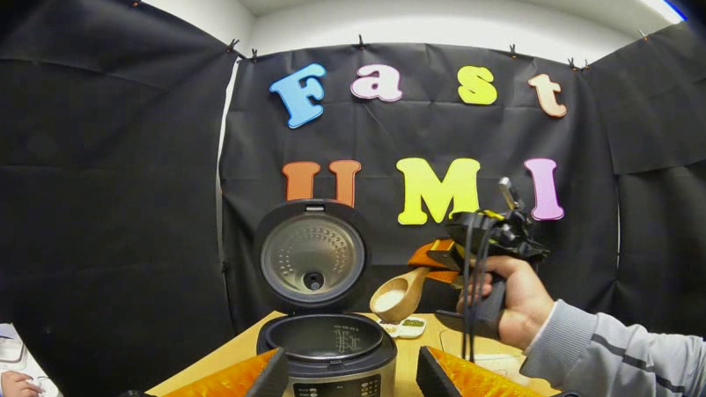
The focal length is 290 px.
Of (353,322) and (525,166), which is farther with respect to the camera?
(525,166)

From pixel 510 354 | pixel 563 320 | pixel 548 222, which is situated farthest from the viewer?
pixel 548 222

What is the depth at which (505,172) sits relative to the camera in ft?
3.225

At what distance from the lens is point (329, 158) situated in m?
1.076

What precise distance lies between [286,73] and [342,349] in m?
1.242

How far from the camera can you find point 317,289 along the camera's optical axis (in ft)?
1.685

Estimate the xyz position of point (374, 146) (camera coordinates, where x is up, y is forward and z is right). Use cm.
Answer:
(22.9, 106.8, 8.1)

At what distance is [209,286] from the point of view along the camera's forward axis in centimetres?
96.5

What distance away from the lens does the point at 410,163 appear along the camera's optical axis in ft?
3.415

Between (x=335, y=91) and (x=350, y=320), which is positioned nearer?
(x=350, y=320)

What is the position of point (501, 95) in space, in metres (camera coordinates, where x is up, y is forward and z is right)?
(0.536, 1.041, 0.638)

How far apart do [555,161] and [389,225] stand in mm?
773

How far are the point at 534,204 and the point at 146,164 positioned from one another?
4.697ft

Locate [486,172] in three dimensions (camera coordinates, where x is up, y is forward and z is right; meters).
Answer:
(0.127, 0.998, 0.511)

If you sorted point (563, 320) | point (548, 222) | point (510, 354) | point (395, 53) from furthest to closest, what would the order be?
point (395, 53), point (548, 222), point (510, 354), point (563, 320)

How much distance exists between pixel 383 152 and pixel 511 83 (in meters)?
0.738

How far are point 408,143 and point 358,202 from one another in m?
0.318

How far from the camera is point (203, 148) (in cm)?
100.8

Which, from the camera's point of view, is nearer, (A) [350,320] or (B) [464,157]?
(A) [350,320]

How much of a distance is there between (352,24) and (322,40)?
0.677ft

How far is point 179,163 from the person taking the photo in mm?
901

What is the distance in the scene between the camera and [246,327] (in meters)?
1.001

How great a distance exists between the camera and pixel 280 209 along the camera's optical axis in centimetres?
46.6
